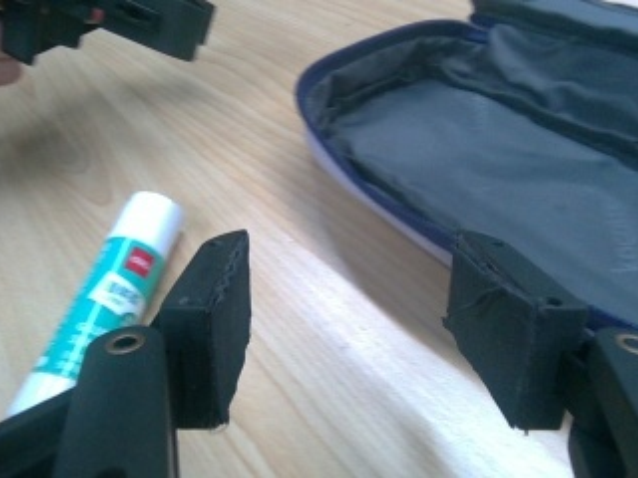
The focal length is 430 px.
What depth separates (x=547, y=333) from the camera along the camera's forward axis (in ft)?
0.229

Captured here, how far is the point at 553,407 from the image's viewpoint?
75 millimetres

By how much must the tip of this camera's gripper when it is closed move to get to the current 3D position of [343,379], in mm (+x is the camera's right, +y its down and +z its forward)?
(1, 42, 37)

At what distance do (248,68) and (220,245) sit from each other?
0.767 feet

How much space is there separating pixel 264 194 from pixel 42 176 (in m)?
0.137

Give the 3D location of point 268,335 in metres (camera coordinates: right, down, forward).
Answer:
(-0.019, 0.037, 0.164)

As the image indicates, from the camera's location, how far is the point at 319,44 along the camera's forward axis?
303 mm

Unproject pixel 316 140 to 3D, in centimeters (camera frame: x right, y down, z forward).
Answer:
(-0.1, -3.9, 17.3)

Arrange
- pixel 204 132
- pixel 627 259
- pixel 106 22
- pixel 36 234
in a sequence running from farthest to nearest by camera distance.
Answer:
pixel 204 132 → pixel 36 234 → pixel 106 22 → pixel 627 259

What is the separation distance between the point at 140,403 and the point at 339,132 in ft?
0.581

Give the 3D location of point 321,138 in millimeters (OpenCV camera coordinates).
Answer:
(1, -40, 172)

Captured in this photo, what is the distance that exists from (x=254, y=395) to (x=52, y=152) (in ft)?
0.681

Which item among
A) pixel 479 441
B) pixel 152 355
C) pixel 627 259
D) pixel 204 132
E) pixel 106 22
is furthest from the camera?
pixel 204 132

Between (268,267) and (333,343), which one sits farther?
(268,267)

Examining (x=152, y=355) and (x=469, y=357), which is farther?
(x=469, y=357)

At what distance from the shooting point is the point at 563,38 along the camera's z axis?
0.684 ft

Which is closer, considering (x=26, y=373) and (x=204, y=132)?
(x=26, y=373)

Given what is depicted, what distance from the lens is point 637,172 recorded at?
0.182 metres

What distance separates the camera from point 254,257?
18.9cm

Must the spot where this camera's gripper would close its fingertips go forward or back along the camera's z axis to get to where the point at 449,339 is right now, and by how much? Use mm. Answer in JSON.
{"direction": "forward", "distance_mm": 42}

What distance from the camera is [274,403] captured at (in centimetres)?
14.8

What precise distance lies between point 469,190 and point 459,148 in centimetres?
2.7

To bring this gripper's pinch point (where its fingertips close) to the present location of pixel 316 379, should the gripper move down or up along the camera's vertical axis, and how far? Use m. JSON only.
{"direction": "down", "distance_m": 0.043}

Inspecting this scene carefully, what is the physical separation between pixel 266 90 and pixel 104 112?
0.108m

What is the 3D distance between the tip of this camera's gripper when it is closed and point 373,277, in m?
0.065

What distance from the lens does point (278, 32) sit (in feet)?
1.058

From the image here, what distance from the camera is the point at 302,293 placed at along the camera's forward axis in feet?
0.572
